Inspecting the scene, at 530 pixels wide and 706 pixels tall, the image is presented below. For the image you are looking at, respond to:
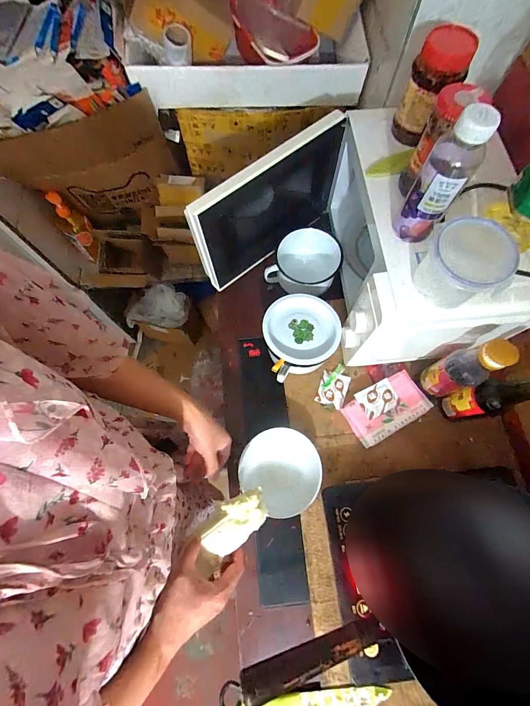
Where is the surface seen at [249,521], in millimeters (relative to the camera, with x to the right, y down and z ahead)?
(-22, 232, 420)

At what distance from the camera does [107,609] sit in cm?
24.2

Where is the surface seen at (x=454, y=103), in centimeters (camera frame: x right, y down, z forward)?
(24.1, -31.8, 39.2)

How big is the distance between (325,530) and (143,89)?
38.67 inches

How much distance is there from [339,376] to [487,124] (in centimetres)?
45.3

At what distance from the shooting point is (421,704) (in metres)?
0.475

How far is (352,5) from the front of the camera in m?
0.743

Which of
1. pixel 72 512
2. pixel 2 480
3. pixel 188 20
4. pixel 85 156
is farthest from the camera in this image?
pixel 85 156

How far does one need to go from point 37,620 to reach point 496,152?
772 millimetres

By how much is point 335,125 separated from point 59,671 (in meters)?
0.760

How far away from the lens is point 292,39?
0.665 meters

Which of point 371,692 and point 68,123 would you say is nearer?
point 371,692

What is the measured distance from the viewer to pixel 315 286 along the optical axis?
683mm

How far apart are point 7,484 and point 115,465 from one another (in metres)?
0.058

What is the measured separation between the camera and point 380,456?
0.606m

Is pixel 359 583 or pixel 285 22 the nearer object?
pixel 359 583

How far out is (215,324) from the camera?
1.398 meters

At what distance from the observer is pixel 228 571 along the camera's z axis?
0.422 m

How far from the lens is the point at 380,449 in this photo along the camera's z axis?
610 millimetres

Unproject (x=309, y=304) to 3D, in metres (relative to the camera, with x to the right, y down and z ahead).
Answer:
(0.091, -0.098, 0.627)

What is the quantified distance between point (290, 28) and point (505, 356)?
2.522ft

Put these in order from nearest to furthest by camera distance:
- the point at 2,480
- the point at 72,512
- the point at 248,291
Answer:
the point at 2,480 < the point at 72,512 < the point at 248,291
